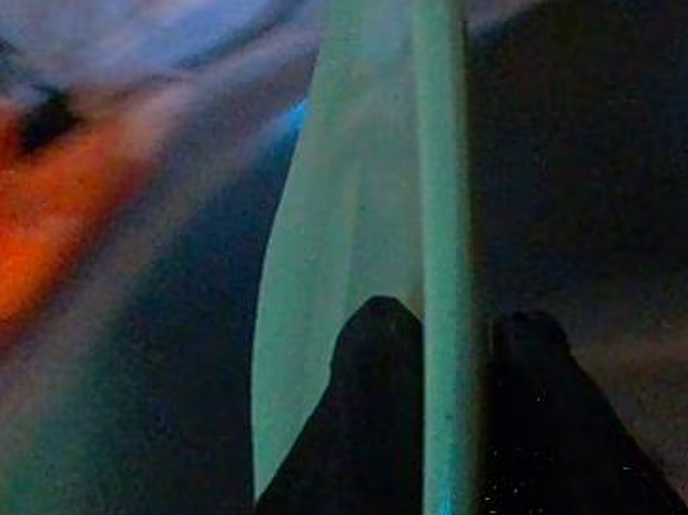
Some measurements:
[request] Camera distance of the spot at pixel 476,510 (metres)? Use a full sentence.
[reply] The spot at pixel 476,510 appears at a camera distance of 0.067 m.
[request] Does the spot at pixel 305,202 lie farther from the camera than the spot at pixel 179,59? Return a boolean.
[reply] False
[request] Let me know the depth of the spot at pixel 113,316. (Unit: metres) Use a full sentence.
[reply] Relative to the camera, the spot at pixel 113,316 sits at a depth of 0.311 m.
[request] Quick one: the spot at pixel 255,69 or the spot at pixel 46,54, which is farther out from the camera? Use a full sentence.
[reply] Ranking the spot at pixel 46,54 and the spot at pixel 255,69 by depth, the farther comes out as the spot at pixel 46,54.
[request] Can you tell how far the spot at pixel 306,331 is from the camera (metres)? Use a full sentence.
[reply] The spot at pixel 306,331 is at a depth of 0.186 m.
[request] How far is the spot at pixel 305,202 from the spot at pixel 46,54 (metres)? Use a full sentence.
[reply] As the crow flies, the spot at pixel 305,202 to the spot at pixel 46,54 is 0.341 m.
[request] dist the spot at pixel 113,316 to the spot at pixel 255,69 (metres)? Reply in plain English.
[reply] Straight-line distance, the spot at pixel 113,316 to the spot at pixel 255,69: 0.148 m.
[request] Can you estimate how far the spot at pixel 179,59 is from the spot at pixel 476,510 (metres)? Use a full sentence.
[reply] The spot at pixel 476,510 and the spot at pixel 179,59 sit about 0.412 m from each other.
